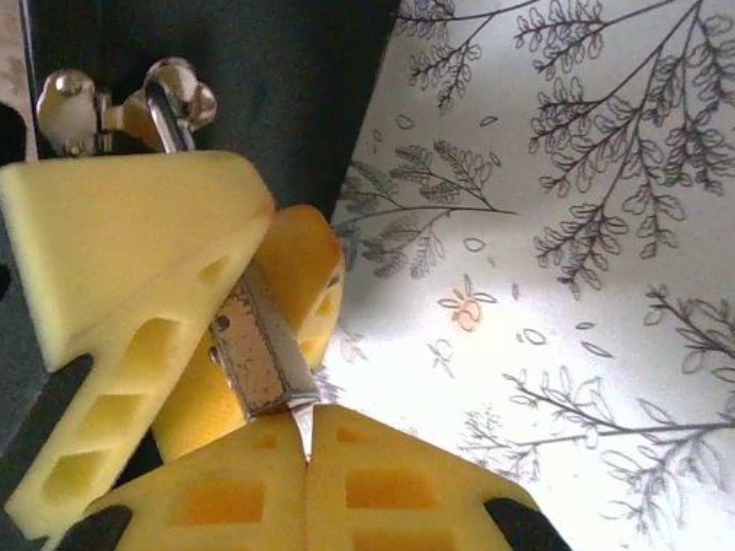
- the brass padlock at pixel <257, 354> sideways correction (centimetres): left by 0.8
- distance from fingertips to the key at pixel <305, 424> (centimetres): 1.1
- Image vertical correction to aim the fingers at the brass padlock at pixel <257, 354>: up
